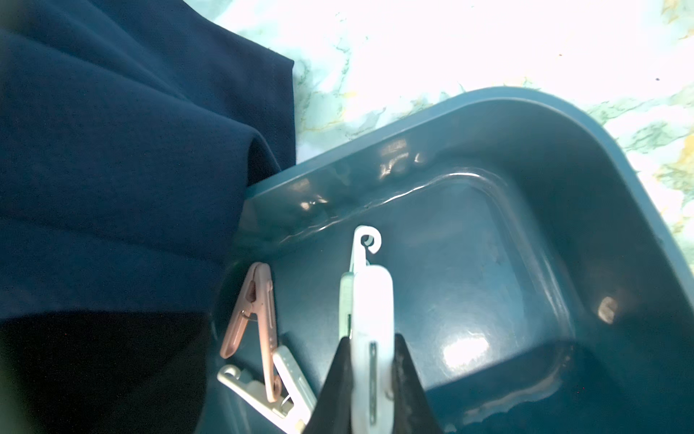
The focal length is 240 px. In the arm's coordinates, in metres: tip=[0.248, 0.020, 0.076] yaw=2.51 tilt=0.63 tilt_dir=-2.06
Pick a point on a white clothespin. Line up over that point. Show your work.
White clothespin: at (372, 347)
Going straight down, the gripper lands at: (362, 350)
Offset right in the image ~ 0.005 m
Offset up in the image ~ 0.008 m
Image right, in the arm's axes = (cos(yaw), sin(yaw)) = (cos(2.51), sin(2.51)) = (-0.807, 0.590)
Image up, in the arm's axes = (-sin(yaw), cos(yaw)) = (-0.590, -0.807)
Move = offset right * image right + offset up * image up = 0.005 * (-0.807, 0.590) + 0.008 * (-0.590, -0.807) = (-0.009, -0.004) m
Target = tip + move = (0.248, 0.020) + (-0.009, -0.004) = (0.239, 0.016) m
Length of the move = sqrt((-0.009)**2 + (-0.004)**2) = 0.010 m
Lined up before the move (within 0.02 m)? 0.010 < 0.02, so yes
